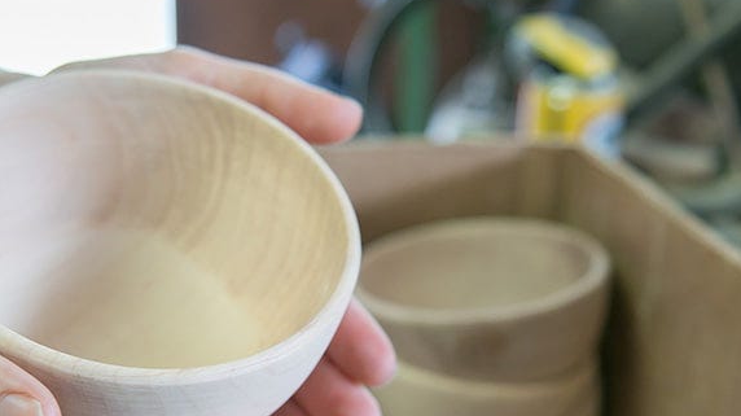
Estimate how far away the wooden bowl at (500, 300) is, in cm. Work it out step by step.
Edge pixels: (357, 294), (609, 294)
Real size ≈ 15.6 cm
Size in pixels = 609 − 357 = 252 px
Focal length ≈ 1020 px
Depth = focal length × real size ÷ size in pixels = 1020 × 15.6 ÷ 252 = 63.1 cm
